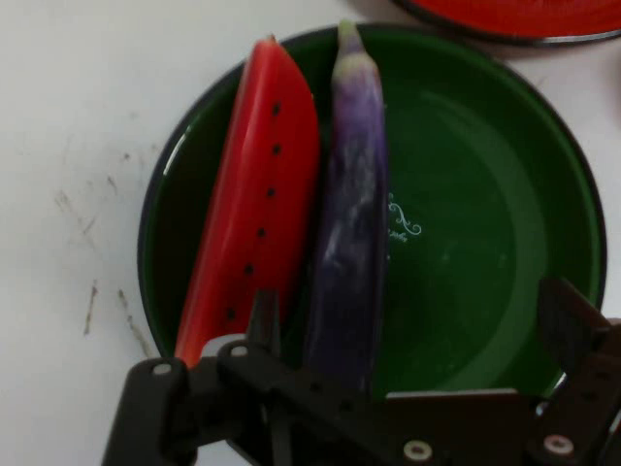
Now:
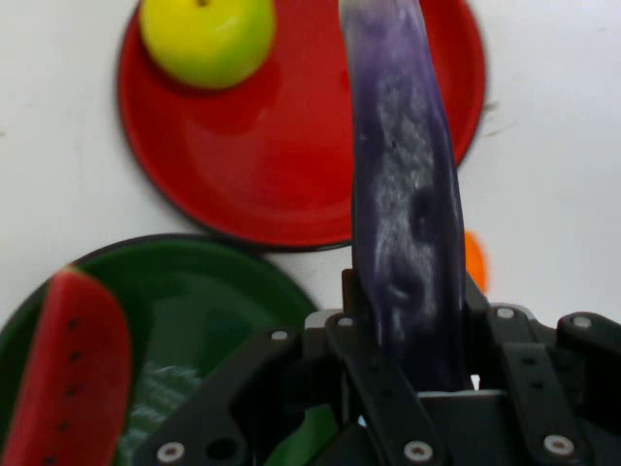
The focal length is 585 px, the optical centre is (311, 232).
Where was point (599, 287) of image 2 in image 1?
out of view
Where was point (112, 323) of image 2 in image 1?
[306, 121]
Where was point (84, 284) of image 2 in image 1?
[285, 60]
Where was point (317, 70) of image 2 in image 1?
out of view
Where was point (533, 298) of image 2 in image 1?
out of view
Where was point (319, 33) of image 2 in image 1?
out of view
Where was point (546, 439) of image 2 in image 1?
on the gripper
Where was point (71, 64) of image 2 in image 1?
out of view
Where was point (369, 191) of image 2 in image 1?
moved
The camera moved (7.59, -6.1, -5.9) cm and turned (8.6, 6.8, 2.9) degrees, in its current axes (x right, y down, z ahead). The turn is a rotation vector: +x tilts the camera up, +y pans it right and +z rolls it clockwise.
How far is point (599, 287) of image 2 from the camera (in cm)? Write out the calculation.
Match in image 1: out of view, so can't triangulate
Depth ≈ 38.7 cm
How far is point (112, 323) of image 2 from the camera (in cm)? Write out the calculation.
Match in image 1: (306, 121)
Lens distortion: small
Corrected for the turn = (306, 121) rotated by (-8.6, -6.8, -2.9) degrees = (233, 212)
Parallax in x = 233 - 112 = 121 px
Pixels from centre = 233 - 311 = -78 px
Depth = (focal length * move right - pixels from centre * move ahead) / parallax = (585 * 7.59 - (-78) * (-5.9)) / 121 = (4440.15 - 460.2) / 121 = 3979.95 / 121 = 32.9 cm
